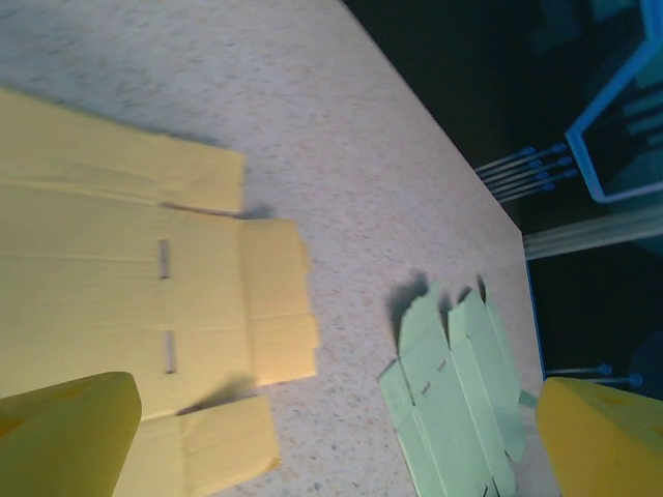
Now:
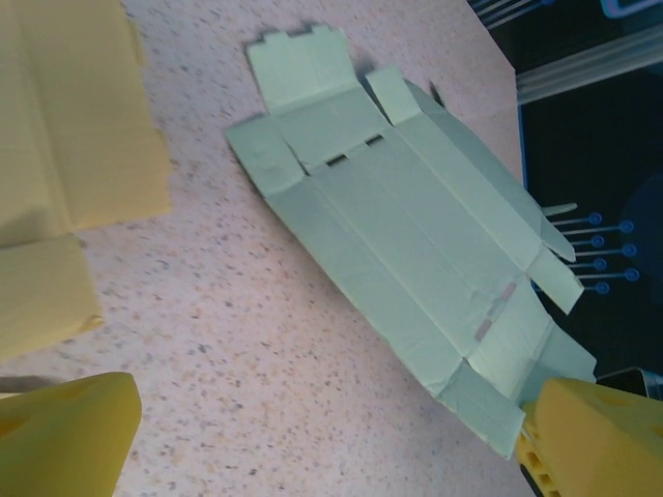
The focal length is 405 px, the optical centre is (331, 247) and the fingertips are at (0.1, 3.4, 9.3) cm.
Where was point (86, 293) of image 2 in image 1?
[272, 439]
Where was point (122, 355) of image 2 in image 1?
[270, 490]
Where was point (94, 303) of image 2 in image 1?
[277, 448]
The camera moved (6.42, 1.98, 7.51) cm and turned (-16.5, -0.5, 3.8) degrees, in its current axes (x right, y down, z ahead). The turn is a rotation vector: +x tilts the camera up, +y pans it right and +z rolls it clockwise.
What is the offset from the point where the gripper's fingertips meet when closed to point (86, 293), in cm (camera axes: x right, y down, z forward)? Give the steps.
Match in image 1: (272, 439)
Lens distortion: small
Without the rotation = (272, 439) rotated by (16.5, 0.5, -3.8) degrees = (289, 313)
Shift in x = 289 − 86 = 203 px
Pixels from centre = 289 − 331 = -42 px
Depth = (focal length × move right − pixels from centre × move ahead) ÷ shift = (405 × 6.42 − (-42) × 7.51) ÷ 203 = (2600.1 − (-315.42)) ÷ 203 = 2915.52 ÷ 203 = 14.4 cm
Right of the camera = (x − centre x) × depth ÷ focal length = (86 − 331) × 14.4 ÷ 405 = -8.7 cm
Down from the camera = (y − centre y) × depth ÷ focal length = (293 − 247) × 14.4 ÷ 405 = 1.6 cm
From the fingertips = (right, down, depth) − fingertips = (-8.7, 1.6, 14.4) − (0.1, 3.4, 9.3) = (-8.8, -1.8, 5.1) cm
Between the fingers? no
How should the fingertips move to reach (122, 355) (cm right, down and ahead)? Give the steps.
Match in image 1: (270, 490)
Lens distortion: small
Without the rotation = (270, 490) rotated by (16.5, 0.5, -3.8) degrees = (291, 354)
Shift in x = 291 − 122 = 169 px
Pixels from centre = 291 − 331 = -40 px
Depth = (focal length × move right − pixels from centre × move ahead) ÷ shift = (405 × 6.42 − (-40) × 7.51) ÷ 169 = (2600.1 − (-300.4)) ÷ 169 = 2900.5 ÷ 169 = 17.2 cm
Right of the camera = (x − centre x) × depth ÷ focal length = (122 − 331) × 17.2 ÷ 405 = -8.9 cm
Down from the camera = (y − centre y) × depth ÷ focal length = (355 − 247) × 17.2 ÷ 405 = 4.6 cm
From the fingertips = (right, down, depth) − fingertips = (-8.9, 4.6, 17.2) − (0.1, 3.4, 9.3) = (-9.0, 1.2, 7.9) cm
Between the fingers? no
